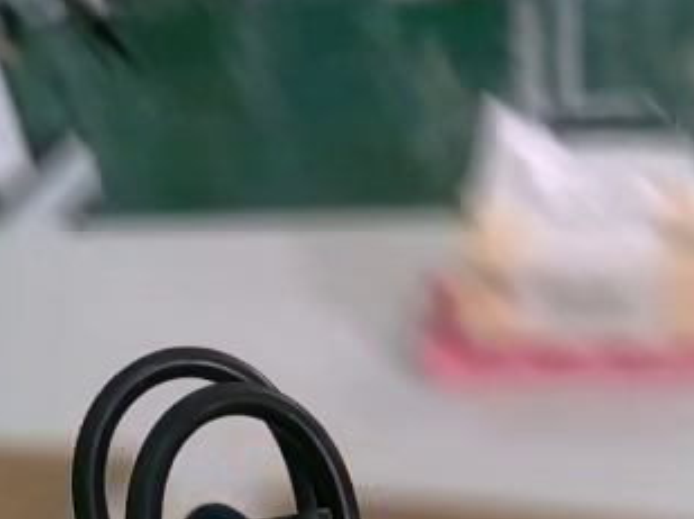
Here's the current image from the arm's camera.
Input: Camera-to-pixel 391,102 range?
Output: Roughly 3.7 m
Input: Range to pixel 481,21?
Output: Roughly 4.5 m
Input: which one is more distant pixel 331,30 or pixel 286,234
Output: Pixel 331,30
Input: Tell me: pixel 358,34 or pixel 227,484, which is nearer the camera?
Output: Pixel 227,484
Input: From where this photo was taken, how far away is pixel 400,120?
Output: Roughly 3.5 m
